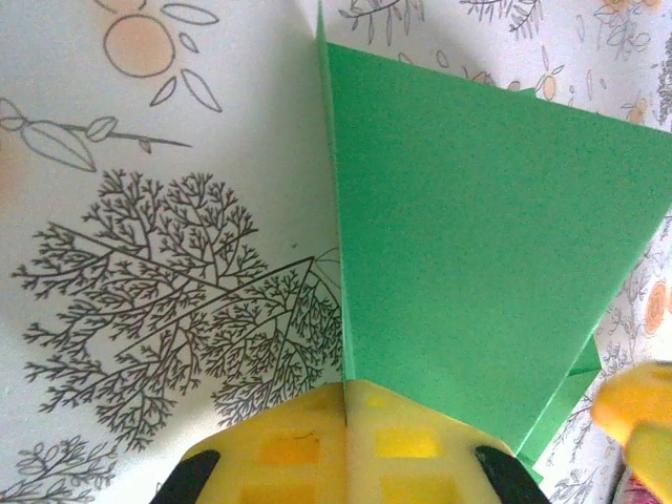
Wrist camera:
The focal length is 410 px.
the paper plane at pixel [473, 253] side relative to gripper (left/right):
right
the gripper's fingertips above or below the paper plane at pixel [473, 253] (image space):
below
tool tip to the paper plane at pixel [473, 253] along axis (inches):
0.9
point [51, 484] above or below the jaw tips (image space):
below
